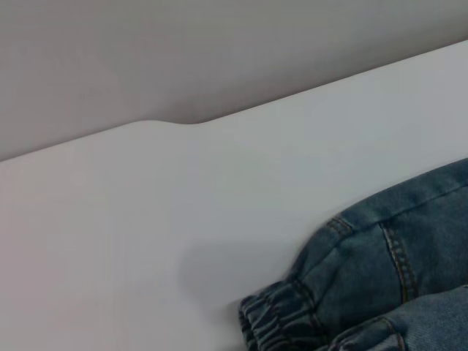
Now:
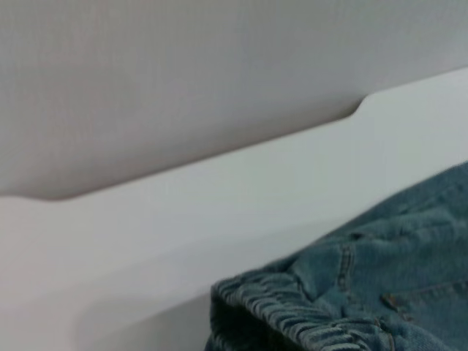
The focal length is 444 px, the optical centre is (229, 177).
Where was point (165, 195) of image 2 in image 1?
[293, 121]
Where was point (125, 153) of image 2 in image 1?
[251, 82]
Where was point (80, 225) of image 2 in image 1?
[215, 150]
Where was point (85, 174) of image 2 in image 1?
[214, 104]
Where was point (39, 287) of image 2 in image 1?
[184, 203]
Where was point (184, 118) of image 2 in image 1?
[310, 43]
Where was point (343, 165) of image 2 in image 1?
out of view
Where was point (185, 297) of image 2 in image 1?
[319, 216]
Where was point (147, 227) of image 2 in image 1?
[277, 152]
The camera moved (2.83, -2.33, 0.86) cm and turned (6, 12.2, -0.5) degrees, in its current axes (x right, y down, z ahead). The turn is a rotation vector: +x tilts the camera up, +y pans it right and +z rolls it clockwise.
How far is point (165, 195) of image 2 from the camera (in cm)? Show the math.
Same point in image 1: (293, 121)
Lens distortion: small
Without the rotation = (293, 121) rotated by (-6, -12.2, 0.5) degrees = (198, 168)
Parallax in x = 198 − 165 = 33 px
Pixels from centre = 198 − 229 = -31 px
Depth = (focal length × move right − pixels from centre × move ahead) ÷ parallax = (444 × 2.83 − (-31) × 0.86) ÷ 33 = (1256.52 − (-26.66)) ÷ 33 = 1283.18 ÷ 33 = 38.9 cm
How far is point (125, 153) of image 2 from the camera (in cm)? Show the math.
Same point in image 1: (251, 82)
Lens distortion: small
Without the rotation = (251, 82) rotated by (-6, -12.2, 0.5) degrees = (157, 129)
Parallax in x = 157 − 125 = 32 px
Pixels from centre = 157 − 229 = -72 px
Depth = (focal length × move right − pixels from centre × move ahead) ÷ parallax = (444 × 2.83 − (-72) × 0.86) ÷ 32 = (1256.52 − (-61.92)) ÷ 32 = 1318.44 ÷ 32 = 41.2 cm
